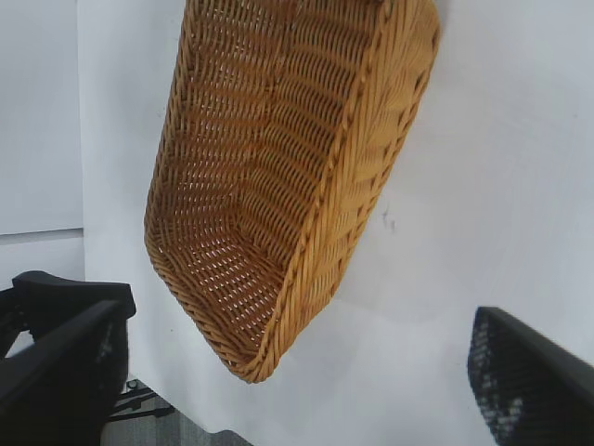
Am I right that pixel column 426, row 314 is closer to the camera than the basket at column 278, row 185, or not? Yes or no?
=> Yes
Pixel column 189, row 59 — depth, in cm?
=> Maybe 34.7 cm.
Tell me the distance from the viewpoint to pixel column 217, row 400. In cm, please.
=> 48.7 cm or so.
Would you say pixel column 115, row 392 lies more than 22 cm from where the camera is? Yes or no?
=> No
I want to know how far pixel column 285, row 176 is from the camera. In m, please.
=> It's roughly 0.383 m from the lens.
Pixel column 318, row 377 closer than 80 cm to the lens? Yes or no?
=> Yes
